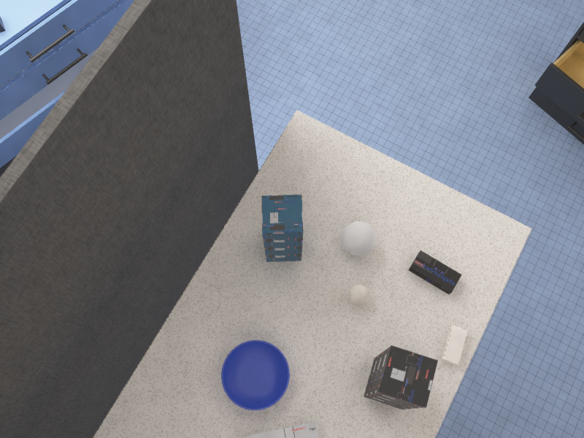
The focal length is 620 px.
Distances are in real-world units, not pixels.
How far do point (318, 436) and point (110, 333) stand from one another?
524mm

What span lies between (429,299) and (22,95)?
1.35 meters

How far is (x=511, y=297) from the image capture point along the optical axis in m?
2.07

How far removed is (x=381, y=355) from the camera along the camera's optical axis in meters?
1.06

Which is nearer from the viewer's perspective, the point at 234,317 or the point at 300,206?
the point at 300,206

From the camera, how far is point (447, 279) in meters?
1.19

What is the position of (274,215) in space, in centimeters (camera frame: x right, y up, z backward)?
(-3.0, 0.6, -105.0)

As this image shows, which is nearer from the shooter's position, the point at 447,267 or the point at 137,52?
the point at 137,52

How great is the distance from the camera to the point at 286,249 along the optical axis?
1141mm

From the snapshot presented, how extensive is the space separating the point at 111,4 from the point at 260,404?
4.215ft

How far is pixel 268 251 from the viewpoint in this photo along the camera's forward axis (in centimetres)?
115.2

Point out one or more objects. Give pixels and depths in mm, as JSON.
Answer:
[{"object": "box", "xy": [282, 227], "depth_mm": 1044}, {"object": "block", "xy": [454, 345], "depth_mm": 1161}, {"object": "bowl", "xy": [255, 375], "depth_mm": 1158}]

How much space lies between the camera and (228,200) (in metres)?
1.70

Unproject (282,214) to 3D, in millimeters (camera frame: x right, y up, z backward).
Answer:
(-17, 8, -1051)

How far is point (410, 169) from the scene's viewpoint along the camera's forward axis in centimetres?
128.9

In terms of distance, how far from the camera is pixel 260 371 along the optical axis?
1.16 meters

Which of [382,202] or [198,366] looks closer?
[198,366]

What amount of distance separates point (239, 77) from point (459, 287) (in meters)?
0.62
